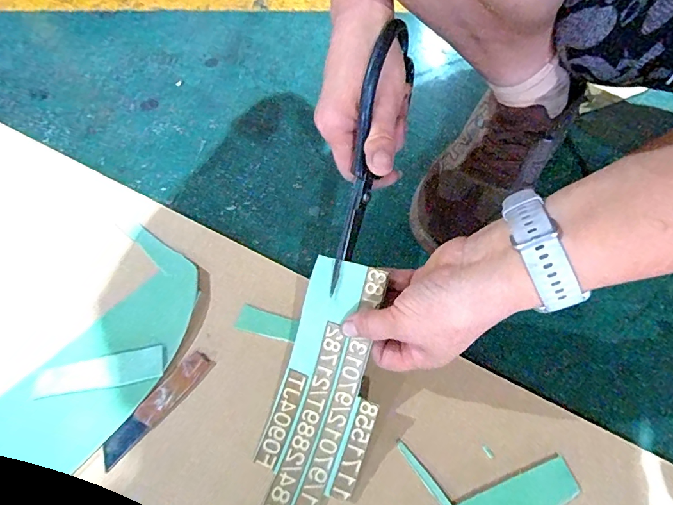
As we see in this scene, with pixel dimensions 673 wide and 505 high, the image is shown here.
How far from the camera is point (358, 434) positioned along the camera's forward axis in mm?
298

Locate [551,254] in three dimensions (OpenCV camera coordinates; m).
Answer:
(0.112, 0.001, 0.212)

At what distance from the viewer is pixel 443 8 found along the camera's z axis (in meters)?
0.256

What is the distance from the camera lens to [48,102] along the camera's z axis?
1.755 feet

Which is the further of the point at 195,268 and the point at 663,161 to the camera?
the point at 195,268

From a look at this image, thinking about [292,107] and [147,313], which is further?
[292,107]

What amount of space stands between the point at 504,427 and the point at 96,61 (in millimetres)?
631

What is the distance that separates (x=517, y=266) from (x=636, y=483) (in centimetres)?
20.1

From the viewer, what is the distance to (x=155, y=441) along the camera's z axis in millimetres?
319

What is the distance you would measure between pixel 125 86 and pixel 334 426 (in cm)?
48.5

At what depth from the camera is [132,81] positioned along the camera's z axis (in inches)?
21.80

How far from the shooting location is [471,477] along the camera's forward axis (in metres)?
0.292

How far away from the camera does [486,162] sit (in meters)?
0.384

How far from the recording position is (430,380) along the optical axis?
330 millimetres

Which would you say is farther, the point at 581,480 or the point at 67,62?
the point at 67,62

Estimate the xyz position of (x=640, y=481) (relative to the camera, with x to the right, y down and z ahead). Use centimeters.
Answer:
(21.4, 16.2, 28.2)

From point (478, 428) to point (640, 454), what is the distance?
0.116 m

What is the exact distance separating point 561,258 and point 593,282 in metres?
0.021

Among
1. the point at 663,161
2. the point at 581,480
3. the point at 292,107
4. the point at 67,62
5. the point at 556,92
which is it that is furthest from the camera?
the point at 67,62

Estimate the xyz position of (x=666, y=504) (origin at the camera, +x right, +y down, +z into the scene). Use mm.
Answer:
(228, 175, 275)

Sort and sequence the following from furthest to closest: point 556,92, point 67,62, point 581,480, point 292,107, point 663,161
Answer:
point 67,62, point 292,107, point 556,92, point 581,480, point 663,161

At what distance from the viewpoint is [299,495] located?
0.289m

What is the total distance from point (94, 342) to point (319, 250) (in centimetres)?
19.7
